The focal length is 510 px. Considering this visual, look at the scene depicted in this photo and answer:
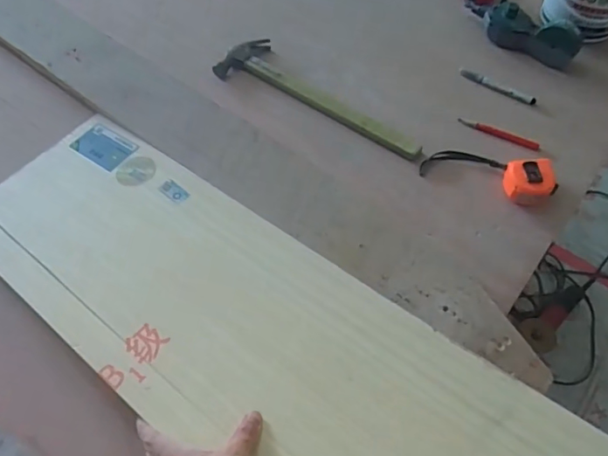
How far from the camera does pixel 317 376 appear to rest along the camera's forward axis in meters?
0.546

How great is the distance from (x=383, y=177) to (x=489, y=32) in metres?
0.359

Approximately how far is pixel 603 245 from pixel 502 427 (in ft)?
4.068

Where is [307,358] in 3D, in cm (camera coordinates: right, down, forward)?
(0.4, 14.2, 55.8)

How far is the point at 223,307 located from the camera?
60.0 cm

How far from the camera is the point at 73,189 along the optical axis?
0.735 m

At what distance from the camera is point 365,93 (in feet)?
2.739

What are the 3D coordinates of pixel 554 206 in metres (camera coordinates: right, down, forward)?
(0.349, -0.030, 0.717)

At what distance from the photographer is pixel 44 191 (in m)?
0.736

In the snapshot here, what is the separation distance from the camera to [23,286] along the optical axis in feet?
2.129

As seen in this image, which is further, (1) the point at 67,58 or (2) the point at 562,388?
(2) the point at 562,388

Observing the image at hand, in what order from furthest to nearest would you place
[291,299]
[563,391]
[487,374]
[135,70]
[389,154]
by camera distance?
[563,391] → [135,70] → [389,154] → [291,299] → [487,374]

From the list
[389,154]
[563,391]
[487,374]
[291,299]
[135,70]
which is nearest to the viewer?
[487,374]

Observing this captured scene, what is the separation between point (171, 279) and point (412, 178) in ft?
1.203

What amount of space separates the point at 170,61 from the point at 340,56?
29.1 cm

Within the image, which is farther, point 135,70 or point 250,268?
point 135,70

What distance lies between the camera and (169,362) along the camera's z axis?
1.873 ft

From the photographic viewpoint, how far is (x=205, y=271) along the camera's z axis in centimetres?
63.2

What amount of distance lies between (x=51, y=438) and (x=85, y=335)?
0.386ft

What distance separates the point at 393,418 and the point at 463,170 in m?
0.397

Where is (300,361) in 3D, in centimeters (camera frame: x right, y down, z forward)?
(-0.4, 14.4, 55.7)

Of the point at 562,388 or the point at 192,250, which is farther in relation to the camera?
the point at 562,388

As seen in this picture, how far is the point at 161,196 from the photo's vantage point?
28.16 inches
